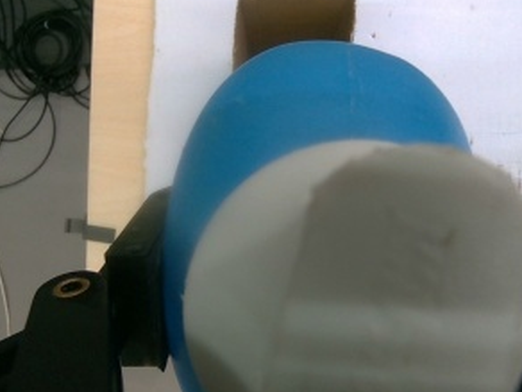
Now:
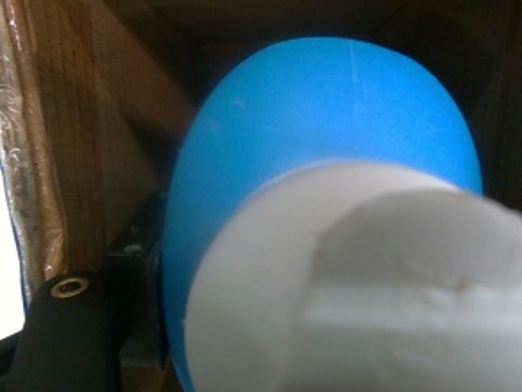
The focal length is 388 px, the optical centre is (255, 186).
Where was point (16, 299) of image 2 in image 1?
hidden
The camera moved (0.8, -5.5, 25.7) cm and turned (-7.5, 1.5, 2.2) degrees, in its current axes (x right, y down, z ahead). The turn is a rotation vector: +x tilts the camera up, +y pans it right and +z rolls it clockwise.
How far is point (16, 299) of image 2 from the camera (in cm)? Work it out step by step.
In image 1: hidden, so can't triangulate
Depth ≈ 27.4 cm
